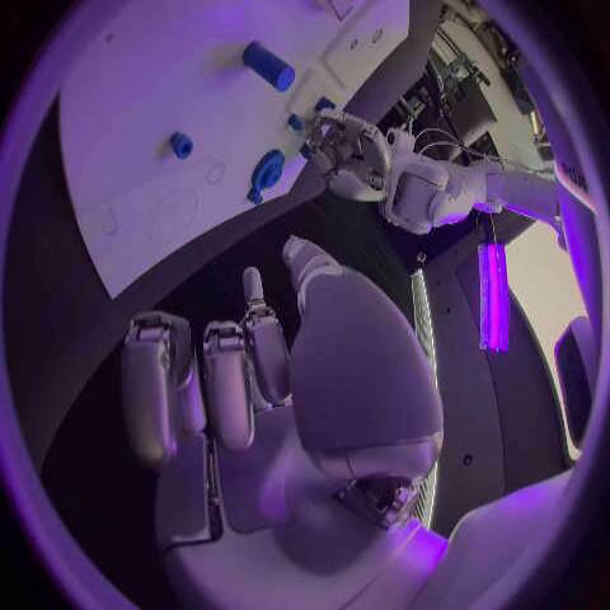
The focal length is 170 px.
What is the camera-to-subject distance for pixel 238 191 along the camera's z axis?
0.223 metres

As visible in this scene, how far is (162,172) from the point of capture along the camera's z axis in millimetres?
92

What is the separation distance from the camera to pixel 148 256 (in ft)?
0.476

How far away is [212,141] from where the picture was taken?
4.70 inches

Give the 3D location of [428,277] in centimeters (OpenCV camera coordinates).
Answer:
(176.1, -30.0, 195.0)

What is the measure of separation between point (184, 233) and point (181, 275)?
0.324 ft

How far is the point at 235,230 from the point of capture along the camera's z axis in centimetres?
33.4

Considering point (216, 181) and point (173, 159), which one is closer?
point (173, 159)

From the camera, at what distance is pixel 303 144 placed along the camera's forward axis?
25.9 cm

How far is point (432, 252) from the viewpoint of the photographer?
6.669ft

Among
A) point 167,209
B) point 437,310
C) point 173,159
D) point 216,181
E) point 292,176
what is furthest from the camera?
point 437,310

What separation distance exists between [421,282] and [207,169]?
2548mm

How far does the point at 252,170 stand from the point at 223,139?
0.089 meters

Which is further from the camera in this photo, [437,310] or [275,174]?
[437,310]

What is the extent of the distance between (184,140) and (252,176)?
0.157 metres

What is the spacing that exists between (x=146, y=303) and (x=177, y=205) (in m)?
0.148

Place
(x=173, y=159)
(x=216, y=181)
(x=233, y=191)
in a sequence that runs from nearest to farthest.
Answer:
1. (x=173, y=159)
2. (x=216, y=181)
3. (x=233, y=191)

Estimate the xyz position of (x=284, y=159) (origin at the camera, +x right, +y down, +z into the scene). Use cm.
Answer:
(-2.6, -18.5, 23.4)

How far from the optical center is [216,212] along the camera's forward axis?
21.7 cm

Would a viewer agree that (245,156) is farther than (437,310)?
No

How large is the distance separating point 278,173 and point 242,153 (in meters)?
0.084

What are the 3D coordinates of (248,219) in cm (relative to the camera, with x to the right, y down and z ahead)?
(-11.4, -15.0, 34.6)

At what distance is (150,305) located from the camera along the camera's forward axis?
0.212 meters
